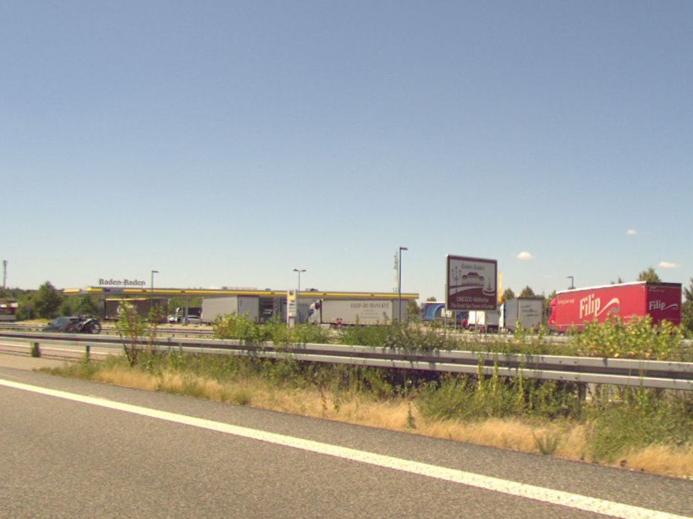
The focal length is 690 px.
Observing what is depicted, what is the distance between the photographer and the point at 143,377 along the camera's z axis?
14027mm

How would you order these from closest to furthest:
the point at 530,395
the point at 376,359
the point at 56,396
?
the point at 530,395 → the point at 376,359 → the point at 56,396

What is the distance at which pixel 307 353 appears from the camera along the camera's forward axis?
12.3 m

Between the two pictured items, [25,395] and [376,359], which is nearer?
[376,359]

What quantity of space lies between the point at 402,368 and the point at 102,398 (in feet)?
16.6

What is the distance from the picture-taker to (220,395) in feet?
38.1

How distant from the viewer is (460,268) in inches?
1395

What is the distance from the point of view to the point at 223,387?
1210cm

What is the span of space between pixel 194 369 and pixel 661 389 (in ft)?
32.1

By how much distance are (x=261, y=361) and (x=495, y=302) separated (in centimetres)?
2521

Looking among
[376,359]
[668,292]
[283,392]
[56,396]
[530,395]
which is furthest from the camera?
[668,292]

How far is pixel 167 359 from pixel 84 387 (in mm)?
2552

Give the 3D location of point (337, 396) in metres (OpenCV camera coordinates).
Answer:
(-0.12, 2.20, 11.37)

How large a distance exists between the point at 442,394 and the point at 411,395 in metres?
0.60

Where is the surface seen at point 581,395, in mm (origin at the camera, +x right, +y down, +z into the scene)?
(2945, 1657, 8222)

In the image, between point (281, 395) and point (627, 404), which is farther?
point (281, 395)

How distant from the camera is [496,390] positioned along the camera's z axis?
881 cm

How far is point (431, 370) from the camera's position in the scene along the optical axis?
9994 millimetres

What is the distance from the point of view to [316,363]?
1300 cm

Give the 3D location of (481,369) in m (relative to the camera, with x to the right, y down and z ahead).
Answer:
(1.85, 1.46, 9.19)

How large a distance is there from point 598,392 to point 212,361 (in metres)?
8.54

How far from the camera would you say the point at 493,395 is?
8.72 meters

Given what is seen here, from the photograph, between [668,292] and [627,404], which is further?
[668,292]
